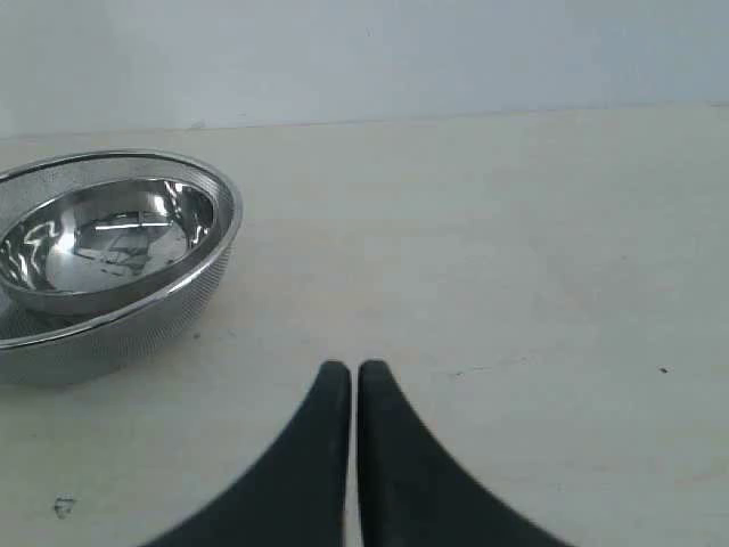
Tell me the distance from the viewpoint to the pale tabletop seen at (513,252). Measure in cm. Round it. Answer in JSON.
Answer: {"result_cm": 44}
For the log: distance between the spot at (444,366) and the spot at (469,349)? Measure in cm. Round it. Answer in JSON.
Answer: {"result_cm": 2}
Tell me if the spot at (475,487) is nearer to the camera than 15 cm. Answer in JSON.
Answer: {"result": true}
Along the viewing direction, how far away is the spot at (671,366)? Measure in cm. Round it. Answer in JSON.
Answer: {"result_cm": 34}
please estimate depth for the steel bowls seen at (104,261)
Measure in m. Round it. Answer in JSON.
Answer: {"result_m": 0.40}
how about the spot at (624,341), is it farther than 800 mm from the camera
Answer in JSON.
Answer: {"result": false}
